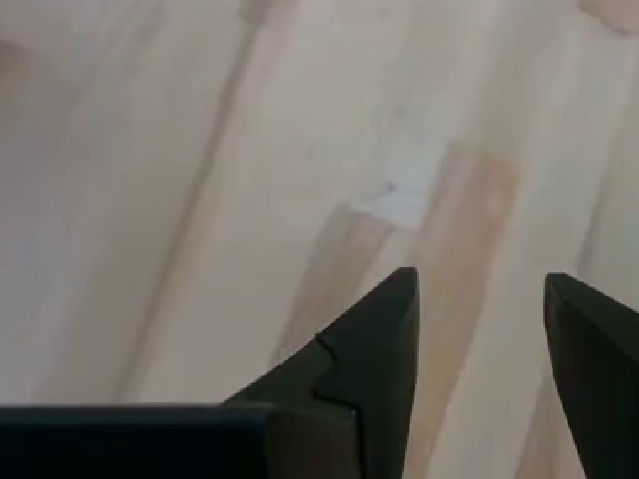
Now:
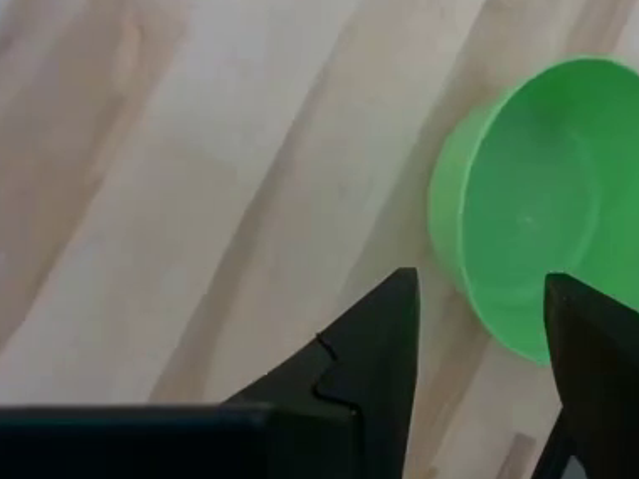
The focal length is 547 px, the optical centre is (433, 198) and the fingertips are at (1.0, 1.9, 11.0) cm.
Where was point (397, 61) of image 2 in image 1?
out of view
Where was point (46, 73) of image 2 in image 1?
[457, 216]
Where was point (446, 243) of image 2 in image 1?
out of view
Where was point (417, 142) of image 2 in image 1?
out of view
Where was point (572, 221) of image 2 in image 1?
out of view
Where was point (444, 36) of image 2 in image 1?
out of view
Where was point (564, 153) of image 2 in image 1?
out of view
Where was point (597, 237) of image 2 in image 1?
out of view
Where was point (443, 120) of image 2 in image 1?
out of view
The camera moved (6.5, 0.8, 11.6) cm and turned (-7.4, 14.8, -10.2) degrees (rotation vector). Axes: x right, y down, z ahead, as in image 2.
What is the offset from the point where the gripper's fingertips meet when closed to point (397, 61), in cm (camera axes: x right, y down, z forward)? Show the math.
Match in image 1: out of view, so can't triangulate
Depth by eye ≈ 24.0 cm
Right of the camera = (x - centre x) · depth / focal length = (397 - 433) · 24.0 / 547 = -1.6 cm
Down from the camera = (y - centre y) · depth / focal length = (61 - 198) · 24.0 / 547 = -6.0 cm
From the fingertips = (right, down, depth) - fingertips = (-1.6, -6.0, 24.0) - (1.0, 1.9, 11.0) = (-2.6, -7.9, 13.0) cm
Would the fingertips close on that exact spot? no
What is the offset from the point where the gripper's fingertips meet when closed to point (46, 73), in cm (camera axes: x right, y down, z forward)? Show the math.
Match in image 1: (457, 216)
Lens distortion: small
Without the rotation = (457, 216) rotated by (7.4, -14.8, 10.2) degrees = (317, 136)
Shift in x = 317 - 46 = 271 px
Pixels from centre = 317 - 433 = -116 px
Depth = (focal length · move right - pixels from centre · move ahead) / shift = (547 · 6.5 - (-116) · 11.6) / 271 = (3555.5 - (-1345.6)) / 271 = 4901.1 / 271 = 18.1 cm
Right of the camera ≈ -13.0 cm
Down from the camera ≈ -4.2 cm
From the fingertips = (right, down, depth) - fingertips = (-13.0, -4.2, 18.1) - (1.0, 1.9, 11.0) = (-14.0, -6.1, 7.1) cm
Would the fingertips close on that exact spot? no
